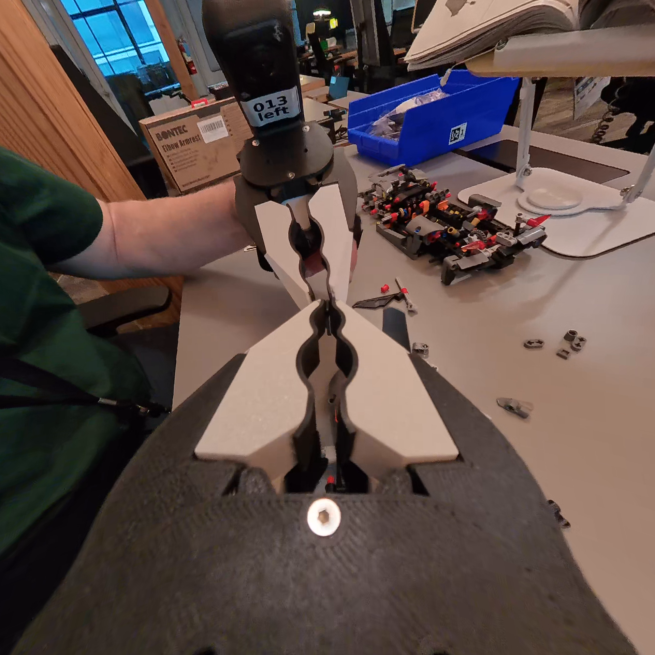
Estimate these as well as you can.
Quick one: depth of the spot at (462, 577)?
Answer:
1.7 in.
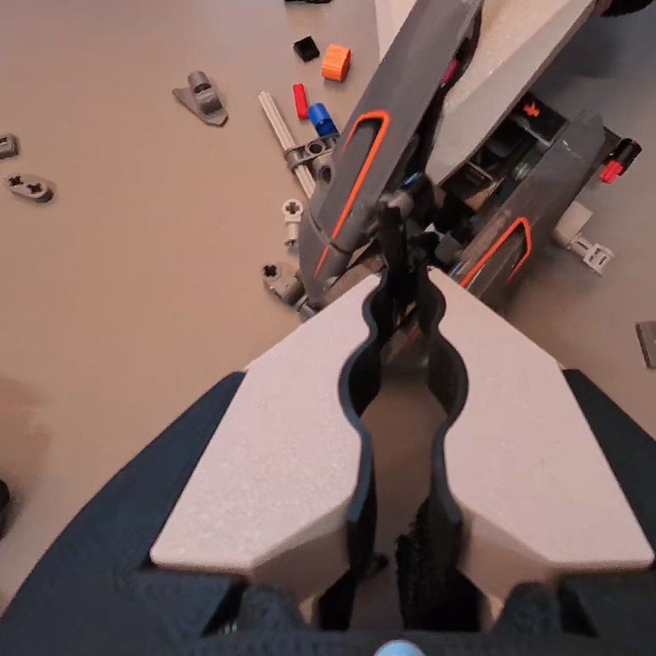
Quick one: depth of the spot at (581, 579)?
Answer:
2.3 in.
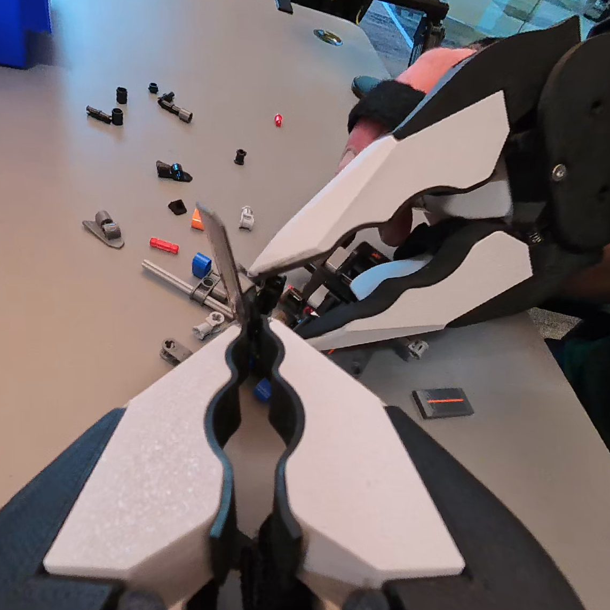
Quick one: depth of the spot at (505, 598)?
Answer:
2.3 in.
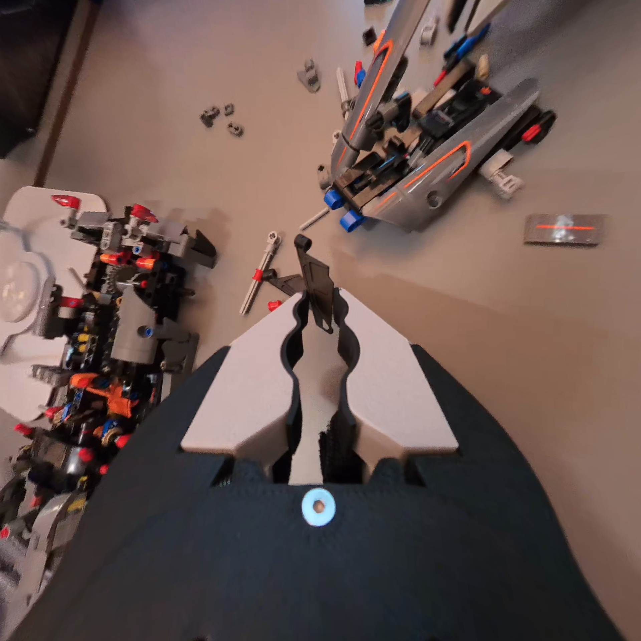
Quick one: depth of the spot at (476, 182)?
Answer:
6.3 in.
